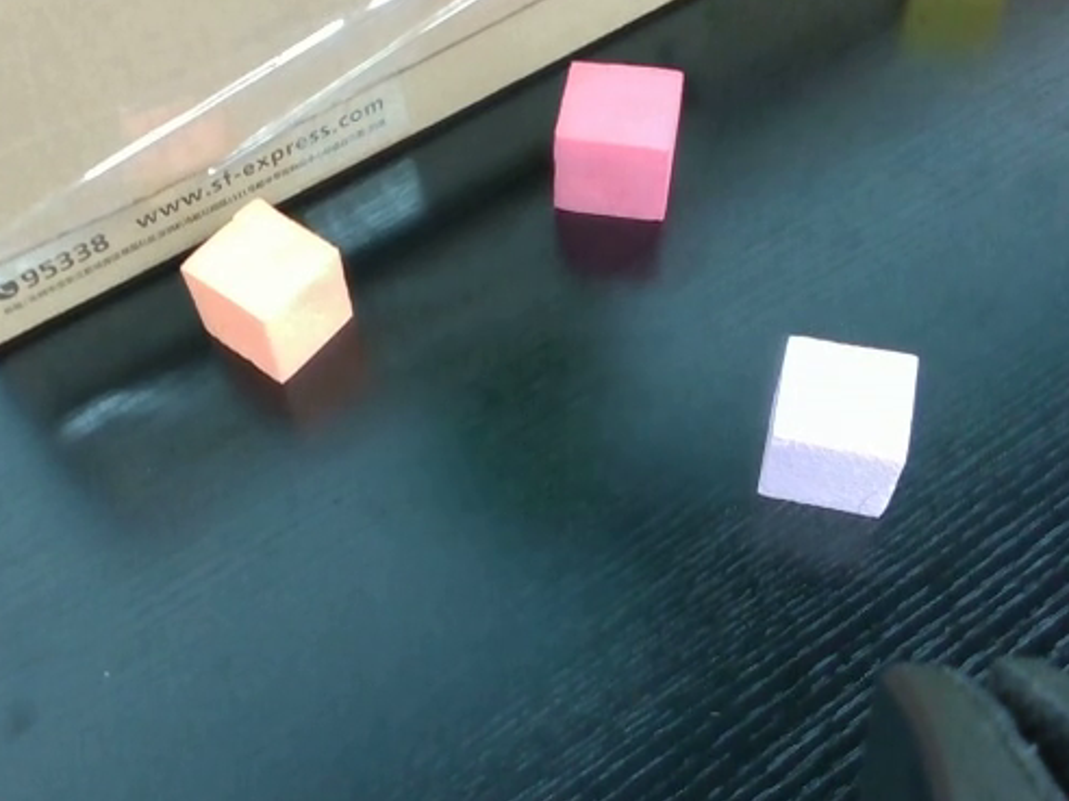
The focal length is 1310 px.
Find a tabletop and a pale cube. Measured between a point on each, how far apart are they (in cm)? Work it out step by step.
Tabletop: pixel (416, 713), depth ≈ 37.1 cm
Pale cube: pixel (837, 424), depth ≈ 36.9 cm
Offset across the image ≈ 14.4 cm
Depth offset = 37.1 - 36.9 = 0.2 cm
Total distance = sqrt(offset across the image^2 + depth offset^2) = sqrt(14.4^2 + 0.2^2) = 14.4 cm
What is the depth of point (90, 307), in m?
0.458
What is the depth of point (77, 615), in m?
0.396
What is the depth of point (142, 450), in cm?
42.5
